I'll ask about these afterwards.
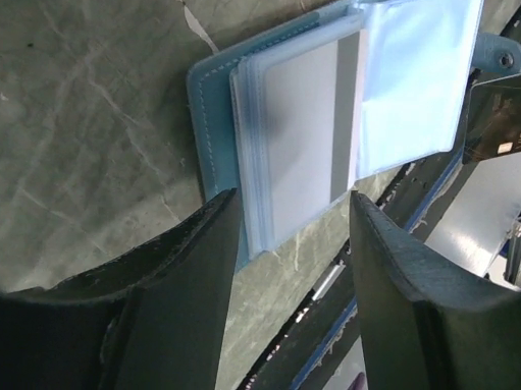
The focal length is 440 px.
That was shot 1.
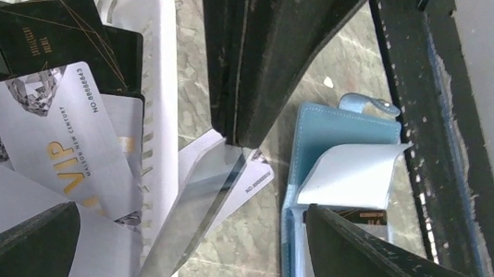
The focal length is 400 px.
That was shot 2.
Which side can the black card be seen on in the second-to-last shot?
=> right
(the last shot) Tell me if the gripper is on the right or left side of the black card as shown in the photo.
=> right
